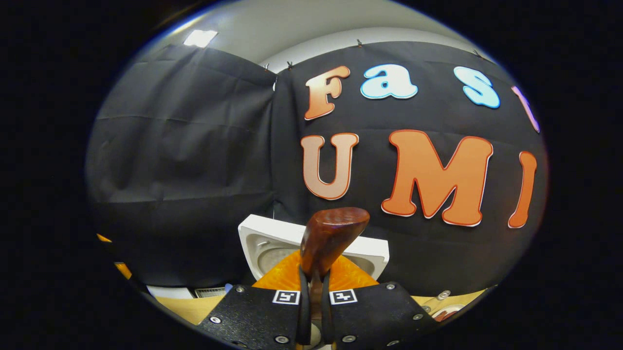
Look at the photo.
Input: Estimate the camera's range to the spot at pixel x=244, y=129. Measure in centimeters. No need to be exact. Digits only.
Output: 76
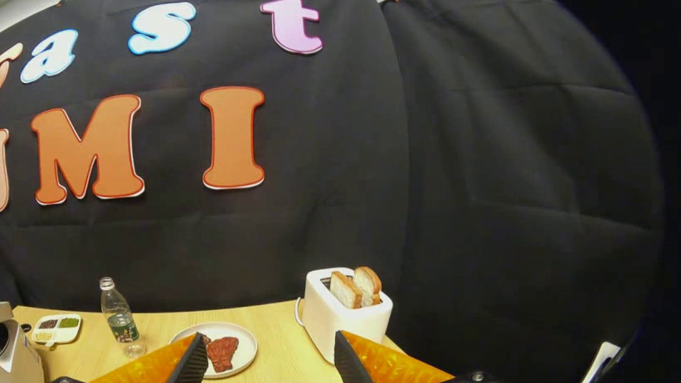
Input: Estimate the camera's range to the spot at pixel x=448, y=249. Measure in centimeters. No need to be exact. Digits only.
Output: 73
